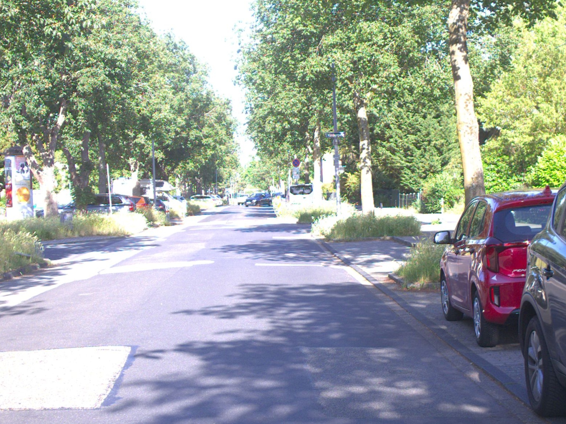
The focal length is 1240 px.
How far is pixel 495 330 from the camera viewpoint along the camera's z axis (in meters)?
11.8

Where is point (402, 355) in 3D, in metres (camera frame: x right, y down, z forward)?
(1.13, 1.35, 11.83)

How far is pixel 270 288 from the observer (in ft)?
64.0

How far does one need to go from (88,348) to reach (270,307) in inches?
186

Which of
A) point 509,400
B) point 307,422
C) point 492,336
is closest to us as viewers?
point 307,422

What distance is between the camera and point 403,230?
36.2 m

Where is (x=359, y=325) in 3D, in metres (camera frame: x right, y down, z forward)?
(0.89, 1.30, 14.34)

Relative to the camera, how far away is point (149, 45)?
184ft

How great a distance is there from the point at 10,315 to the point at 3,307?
4.67ft

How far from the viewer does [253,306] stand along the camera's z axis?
16.6 meters

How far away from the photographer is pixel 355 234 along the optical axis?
121 ft

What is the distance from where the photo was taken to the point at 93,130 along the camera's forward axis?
190 ft

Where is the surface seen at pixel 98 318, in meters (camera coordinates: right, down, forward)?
(-2.26, 1.30, 15.21)

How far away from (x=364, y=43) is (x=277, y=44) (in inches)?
126

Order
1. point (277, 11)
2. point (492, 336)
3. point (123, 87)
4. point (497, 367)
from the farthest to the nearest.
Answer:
point (123, 87) > point (277, 11) > point (492, 336) > point (497, 367)

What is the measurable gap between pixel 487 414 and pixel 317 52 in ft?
104

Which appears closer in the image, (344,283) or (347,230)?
(344,283)

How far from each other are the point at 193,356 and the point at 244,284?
28.1 ft

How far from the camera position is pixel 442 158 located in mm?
75135

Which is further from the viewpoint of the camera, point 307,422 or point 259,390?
point 259,390

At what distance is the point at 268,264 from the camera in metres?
26.3

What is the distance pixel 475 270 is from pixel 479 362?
1.63 meters

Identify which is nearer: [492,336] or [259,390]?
[259,390]
